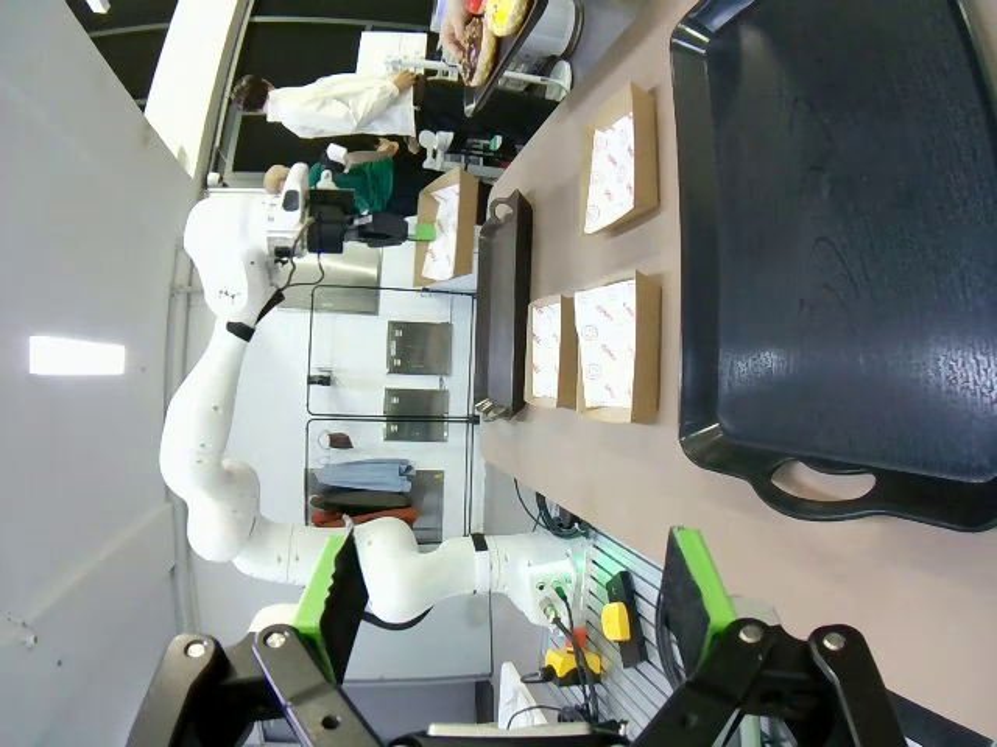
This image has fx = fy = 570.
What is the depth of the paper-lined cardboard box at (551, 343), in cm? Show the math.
Real size ≈ 14.7 cm
Edge pixels: (549, 407), (554, 296)
Size in the image = √((554 - 549)² + (407 - 296)²) = 111 px
Distance from the camera = focal length · real size / size in the image = 570 · 14.7 / 111 = 75.5 cm
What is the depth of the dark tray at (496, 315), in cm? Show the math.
Real size ≈ 41.1 cm
Edge pixels: (498, 416), (507, 199)
Size in the image = √((507 - 498)² + (416 - 199)²) = 217 px
Distance from the camera = focal length · real size / size in the image = 570 · 41.1 / 217 = 108.0 cm
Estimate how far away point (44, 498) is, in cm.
190.0
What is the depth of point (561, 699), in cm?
95.8
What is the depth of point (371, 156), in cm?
269.6
